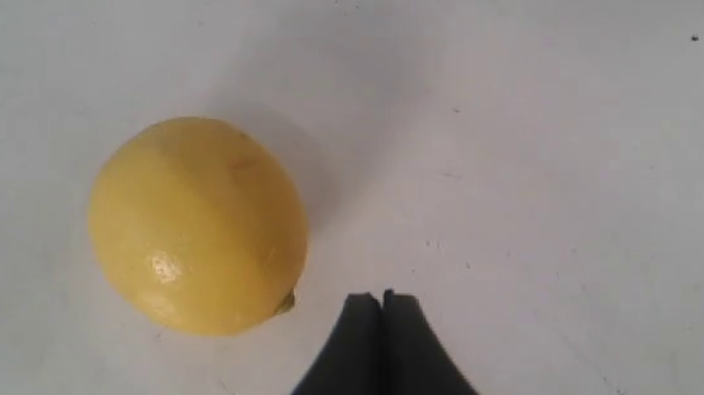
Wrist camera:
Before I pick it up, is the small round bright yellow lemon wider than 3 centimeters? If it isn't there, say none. Yep
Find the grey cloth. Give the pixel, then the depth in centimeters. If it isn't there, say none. none
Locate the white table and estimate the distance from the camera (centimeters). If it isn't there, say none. (579,87), 25.5 centimeters
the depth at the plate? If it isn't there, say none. none
